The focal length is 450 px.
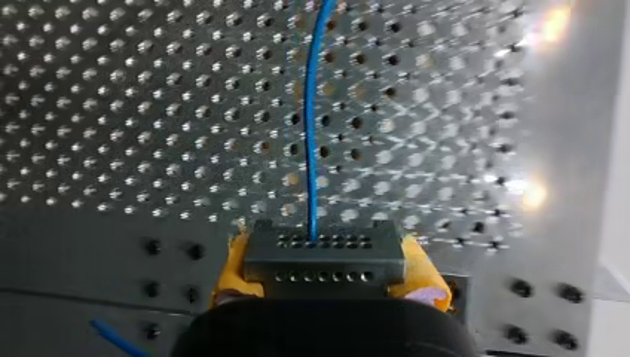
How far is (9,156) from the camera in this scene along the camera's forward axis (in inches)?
12.50

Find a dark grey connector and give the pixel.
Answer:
(324, 259)

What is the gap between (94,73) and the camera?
0.996ft

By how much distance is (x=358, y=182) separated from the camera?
0.937 ft

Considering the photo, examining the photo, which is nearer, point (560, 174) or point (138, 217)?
point (560, 174)

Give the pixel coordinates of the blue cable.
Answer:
(312, 140)

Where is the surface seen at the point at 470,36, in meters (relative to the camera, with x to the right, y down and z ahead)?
(0.092, -0.092, 0.268)

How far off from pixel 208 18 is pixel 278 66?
0.180ft

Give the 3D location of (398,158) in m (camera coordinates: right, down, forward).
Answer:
(0.051, -0.021, 0.281)

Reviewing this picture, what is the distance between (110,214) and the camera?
1.023 feet

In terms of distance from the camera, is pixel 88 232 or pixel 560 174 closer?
pixel 560 174

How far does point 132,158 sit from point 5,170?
0.098m

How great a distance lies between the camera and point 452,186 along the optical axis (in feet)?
0.911

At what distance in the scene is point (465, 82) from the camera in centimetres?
27.1

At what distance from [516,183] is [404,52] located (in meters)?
0.105

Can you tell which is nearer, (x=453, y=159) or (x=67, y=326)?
(x=453, y=159)

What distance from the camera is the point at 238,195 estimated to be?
0.976 ft

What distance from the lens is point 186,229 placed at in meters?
0.305

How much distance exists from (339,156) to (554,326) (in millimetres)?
169
